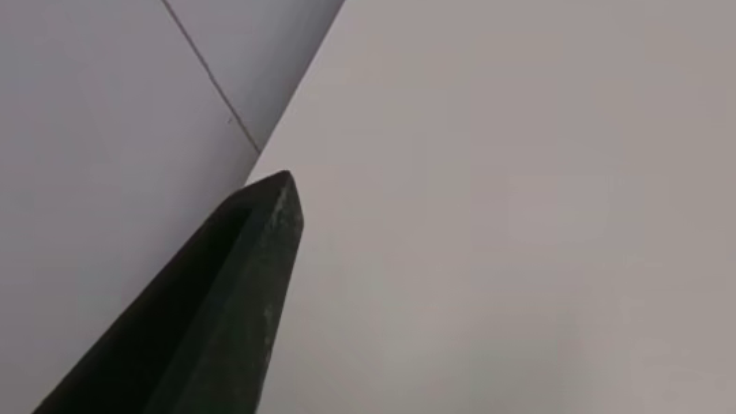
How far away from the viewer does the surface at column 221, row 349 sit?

roughly 0.095 metres

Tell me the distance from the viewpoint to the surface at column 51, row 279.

roughly 0.324 metres

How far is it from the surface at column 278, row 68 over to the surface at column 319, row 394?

roughly 0.163 metres

